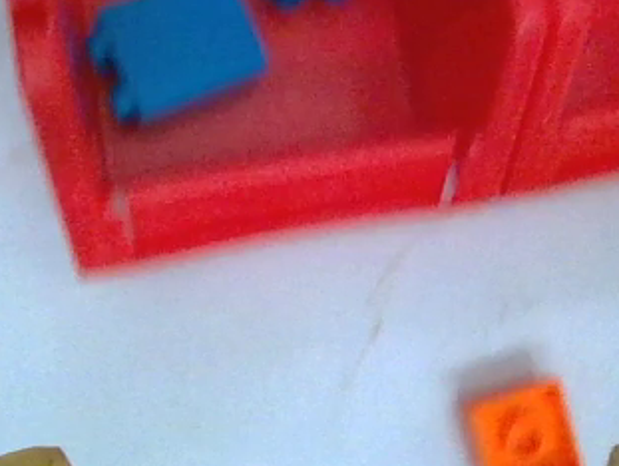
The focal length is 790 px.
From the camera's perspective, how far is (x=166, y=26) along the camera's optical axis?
0.683 feet

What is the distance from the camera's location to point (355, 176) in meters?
0.21

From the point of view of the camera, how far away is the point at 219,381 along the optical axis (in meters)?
0.24

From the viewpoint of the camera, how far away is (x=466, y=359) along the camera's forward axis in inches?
10.11

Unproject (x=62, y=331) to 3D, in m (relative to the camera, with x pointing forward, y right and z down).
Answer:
(0.232, -0.072, 0.029)

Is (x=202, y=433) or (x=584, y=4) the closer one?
(x=584, y=4)

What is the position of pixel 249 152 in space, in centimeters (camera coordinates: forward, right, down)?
(24.2, -1.8, -2.5)

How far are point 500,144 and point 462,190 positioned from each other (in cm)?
1.9

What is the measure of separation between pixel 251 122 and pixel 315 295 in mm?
58

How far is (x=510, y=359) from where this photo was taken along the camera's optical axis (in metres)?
0.26

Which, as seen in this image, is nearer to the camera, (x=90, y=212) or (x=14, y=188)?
(x=90, y=212)

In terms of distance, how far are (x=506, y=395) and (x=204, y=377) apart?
0.314ft

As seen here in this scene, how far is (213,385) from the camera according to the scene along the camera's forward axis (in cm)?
24.0

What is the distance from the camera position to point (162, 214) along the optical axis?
0.653ft

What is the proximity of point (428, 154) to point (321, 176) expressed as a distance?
30mm

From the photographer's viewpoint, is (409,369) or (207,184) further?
(409,369)

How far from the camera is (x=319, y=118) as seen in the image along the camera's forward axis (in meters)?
0.25

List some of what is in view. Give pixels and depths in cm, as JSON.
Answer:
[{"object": "small orange brick", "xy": [520, 439], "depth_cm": 25.0}]
